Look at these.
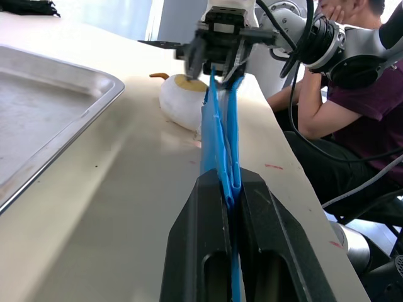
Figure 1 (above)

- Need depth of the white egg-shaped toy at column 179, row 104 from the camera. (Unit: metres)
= 0.26
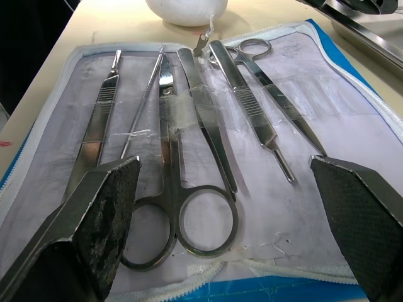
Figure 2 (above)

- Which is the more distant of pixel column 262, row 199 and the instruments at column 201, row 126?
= instruments at column 201, row 126
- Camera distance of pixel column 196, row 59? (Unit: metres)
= 0.17
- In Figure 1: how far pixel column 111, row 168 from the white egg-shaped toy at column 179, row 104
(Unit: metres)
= 0.11
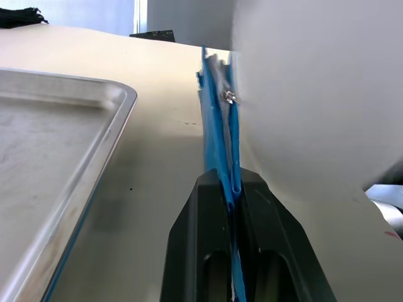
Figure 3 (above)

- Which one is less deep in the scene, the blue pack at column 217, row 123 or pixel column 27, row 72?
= blue pack at column 217, row 123
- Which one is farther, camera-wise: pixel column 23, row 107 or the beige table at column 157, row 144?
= pixel column 23, row 107
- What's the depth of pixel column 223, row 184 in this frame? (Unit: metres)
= 0.07
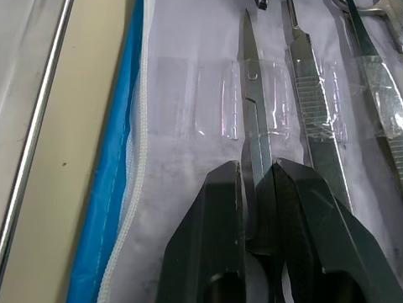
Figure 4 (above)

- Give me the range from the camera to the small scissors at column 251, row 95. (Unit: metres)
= 0.11
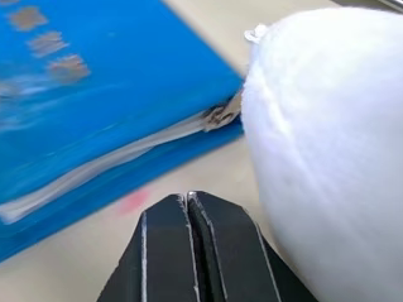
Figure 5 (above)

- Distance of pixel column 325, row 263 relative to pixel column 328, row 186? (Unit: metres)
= 0.01
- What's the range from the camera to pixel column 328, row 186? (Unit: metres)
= 0.07
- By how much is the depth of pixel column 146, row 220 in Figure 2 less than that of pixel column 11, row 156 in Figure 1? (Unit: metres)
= 0.08
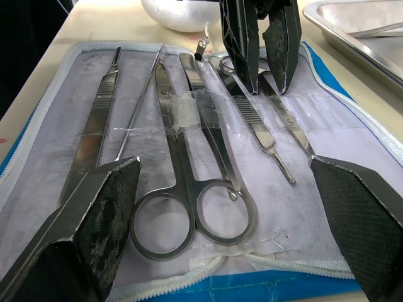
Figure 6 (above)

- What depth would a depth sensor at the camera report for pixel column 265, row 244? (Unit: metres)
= 0.09
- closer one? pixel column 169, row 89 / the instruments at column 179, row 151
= instruments at column 179, row 151
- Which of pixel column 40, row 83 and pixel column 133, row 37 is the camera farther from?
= pixel column 133, row 37
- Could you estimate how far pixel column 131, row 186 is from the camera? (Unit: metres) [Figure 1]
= 0.18
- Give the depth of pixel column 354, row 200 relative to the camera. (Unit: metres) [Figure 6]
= 0.07
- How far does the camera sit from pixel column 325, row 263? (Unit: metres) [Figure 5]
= 0.07
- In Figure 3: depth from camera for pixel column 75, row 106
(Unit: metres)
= 0.28
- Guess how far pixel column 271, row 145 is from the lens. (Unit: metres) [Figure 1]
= 0.31
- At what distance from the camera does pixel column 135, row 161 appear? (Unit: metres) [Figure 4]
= 0.10
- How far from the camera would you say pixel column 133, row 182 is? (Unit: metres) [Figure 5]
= 0.14
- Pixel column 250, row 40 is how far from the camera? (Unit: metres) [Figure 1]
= 0.23
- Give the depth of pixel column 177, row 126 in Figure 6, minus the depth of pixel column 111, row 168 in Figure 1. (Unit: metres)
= -0.07
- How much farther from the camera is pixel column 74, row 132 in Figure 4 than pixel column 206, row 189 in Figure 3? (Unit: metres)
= 0.05
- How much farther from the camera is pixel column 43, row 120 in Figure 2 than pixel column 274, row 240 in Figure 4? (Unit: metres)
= 0.03
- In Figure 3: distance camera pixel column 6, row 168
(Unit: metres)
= 0.19
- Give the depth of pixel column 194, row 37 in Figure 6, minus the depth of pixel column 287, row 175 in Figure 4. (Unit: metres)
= 0.13
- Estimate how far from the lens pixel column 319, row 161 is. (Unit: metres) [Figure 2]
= 0.10
